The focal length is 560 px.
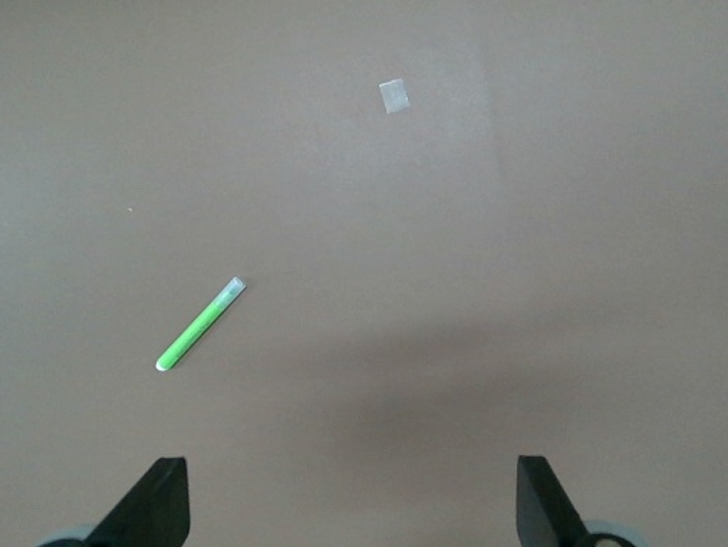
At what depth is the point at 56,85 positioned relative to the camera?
590 mm

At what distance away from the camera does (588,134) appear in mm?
535

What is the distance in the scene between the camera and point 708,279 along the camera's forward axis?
540 mm

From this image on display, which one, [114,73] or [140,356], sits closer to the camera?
[114,73]

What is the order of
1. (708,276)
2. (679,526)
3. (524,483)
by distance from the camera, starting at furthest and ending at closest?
(679,526) > (708,276) > (524,483)

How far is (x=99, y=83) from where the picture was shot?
23.00 inches

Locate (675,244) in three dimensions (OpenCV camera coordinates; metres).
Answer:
(0.312, -0.029, 0.539)

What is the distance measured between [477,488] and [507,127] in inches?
15.00

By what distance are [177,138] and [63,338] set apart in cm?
25.6

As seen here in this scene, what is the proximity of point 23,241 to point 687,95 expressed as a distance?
0.705m

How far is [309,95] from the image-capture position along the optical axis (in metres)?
0.561

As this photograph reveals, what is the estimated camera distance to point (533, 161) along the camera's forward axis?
21.45 inches

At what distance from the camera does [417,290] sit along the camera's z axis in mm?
576

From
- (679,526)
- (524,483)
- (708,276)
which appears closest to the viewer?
(524,483)

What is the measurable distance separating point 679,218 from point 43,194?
662 millimetres

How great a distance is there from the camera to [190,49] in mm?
569

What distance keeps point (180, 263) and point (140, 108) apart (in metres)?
0.166

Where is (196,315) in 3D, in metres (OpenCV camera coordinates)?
(-0.179, 0.044, 0.606)

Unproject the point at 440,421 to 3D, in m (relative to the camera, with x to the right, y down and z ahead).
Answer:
(0.081, 0.156, 0.591)

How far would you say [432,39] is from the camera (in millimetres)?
540

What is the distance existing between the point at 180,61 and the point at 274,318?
0.928ft
